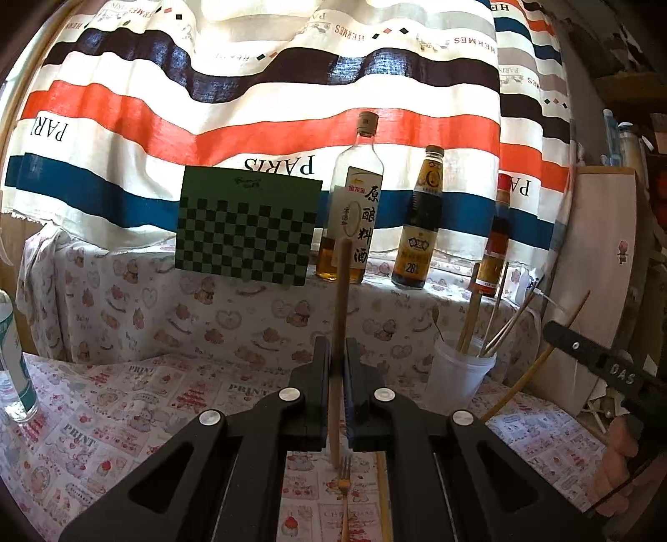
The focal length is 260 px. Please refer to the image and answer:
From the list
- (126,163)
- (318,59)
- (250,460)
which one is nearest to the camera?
(250,460)

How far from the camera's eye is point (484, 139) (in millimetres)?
319

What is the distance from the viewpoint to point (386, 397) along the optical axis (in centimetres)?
7.8

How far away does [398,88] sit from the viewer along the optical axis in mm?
326

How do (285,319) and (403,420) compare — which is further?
(285,319)

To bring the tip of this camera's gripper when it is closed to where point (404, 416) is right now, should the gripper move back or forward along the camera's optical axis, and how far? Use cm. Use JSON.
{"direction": "back", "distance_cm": 6.2}

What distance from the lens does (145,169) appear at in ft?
0.93

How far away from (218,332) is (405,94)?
475mm

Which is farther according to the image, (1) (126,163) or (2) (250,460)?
(1) (126,163)

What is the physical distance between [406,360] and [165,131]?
0.54 meters

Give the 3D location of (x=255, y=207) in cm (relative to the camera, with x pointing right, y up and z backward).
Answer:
(-8.9, 8.3, -28.3)

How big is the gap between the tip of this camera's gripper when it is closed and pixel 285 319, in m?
0.22

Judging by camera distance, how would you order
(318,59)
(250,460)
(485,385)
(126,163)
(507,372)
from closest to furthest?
(250,460), (126,163), (318,59), (485,385), (507,372)

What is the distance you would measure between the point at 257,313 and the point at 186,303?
10.5 cm

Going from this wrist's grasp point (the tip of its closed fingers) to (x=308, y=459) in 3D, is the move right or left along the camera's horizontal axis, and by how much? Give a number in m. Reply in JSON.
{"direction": "left", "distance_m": 0.023}

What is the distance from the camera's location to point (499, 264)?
0.43 meters

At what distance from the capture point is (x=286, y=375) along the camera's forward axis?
0.36 m

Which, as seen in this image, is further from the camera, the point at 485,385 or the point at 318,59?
the point at 485,385

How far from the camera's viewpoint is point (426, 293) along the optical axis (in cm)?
39.4

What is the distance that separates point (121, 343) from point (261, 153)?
400 mm

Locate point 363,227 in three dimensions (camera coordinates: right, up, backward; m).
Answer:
(0.045, 0.072, -0.354)

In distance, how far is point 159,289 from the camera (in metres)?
0.30

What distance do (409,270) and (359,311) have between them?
0.11 metres

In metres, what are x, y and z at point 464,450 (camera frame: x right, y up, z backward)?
(0.036, -0.047, -0.052)

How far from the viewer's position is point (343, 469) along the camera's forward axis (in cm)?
20.7

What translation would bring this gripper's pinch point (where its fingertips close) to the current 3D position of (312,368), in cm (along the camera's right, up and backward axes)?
(-0.8, -0.1, 3.4)

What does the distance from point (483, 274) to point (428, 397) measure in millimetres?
265
